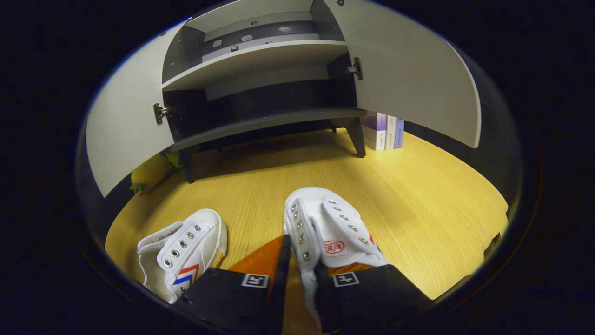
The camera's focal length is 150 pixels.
range pixel (400, 196) to the wooden floor at pixel (418, 199)	0.037 m
pixel (351, 72) or the wooden floor at pixel (418, 199) in front	the wooden floor at pixel (418, 199)
the open shoe cabinet at pixel (260, 119) z distance from camera	0.303 m
3D dist pixel (192, 141) to the open shoe cabinet at pixel (260, 119)	0.170 m
